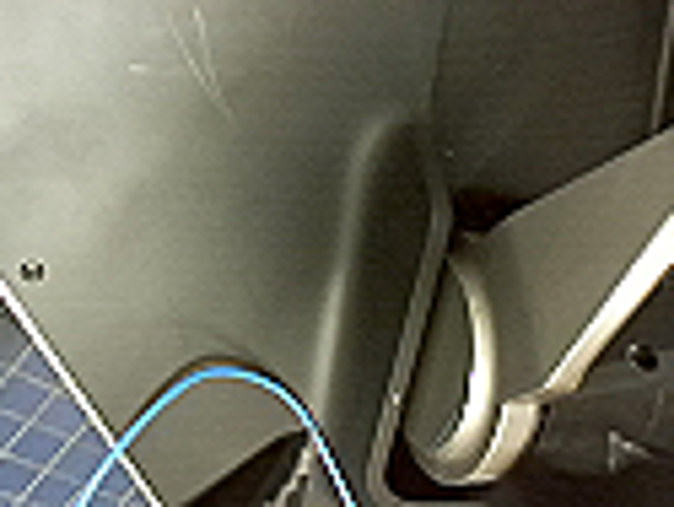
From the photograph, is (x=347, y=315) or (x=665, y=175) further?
(x=347, y=315)

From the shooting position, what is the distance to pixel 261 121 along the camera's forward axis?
0.24 meters

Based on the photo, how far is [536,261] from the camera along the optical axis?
0.619 feet

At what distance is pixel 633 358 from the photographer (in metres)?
0.16

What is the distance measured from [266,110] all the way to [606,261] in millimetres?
168

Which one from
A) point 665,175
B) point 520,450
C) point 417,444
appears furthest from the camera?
point 417,444

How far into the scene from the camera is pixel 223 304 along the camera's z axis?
255 mm

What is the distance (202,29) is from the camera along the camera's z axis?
22.8 cm

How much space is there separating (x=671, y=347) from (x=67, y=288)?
0.819 ft

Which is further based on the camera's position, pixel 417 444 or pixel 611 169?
pixel 417 444

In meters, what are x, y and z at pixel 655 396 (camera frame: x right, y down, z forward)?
(0.148, 0.066, 0.213)

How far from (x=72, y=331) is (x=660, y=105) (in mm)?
391

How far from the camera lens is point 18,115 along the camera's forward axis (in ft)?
0.71

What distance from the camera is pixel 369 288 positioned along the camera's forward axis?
10.12 inches

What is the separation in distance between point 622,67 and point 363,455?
0.996 ft

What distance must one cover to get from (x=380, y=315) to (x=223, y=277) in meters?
0.08

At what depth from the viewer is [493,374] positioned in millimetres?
200

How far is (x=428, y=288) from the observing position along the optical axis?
0.769 ft

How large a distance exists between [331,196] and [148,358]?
0.12 m

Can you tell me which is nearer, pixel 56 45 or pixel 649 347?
pixel 649 347

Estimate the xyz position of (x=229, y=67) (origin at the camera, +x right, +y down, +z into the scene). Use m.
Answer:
(-0.051, -0.088, 0.234)

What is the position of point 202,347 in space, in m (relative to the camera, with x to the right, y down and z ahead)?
(-0.070, 0.049, 0.256)

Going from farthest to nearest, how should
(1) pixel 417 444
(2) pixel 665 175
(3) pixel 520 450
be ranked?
(1) pixel 417 444
(3) pixel 520 450
(2) pixel 665 175
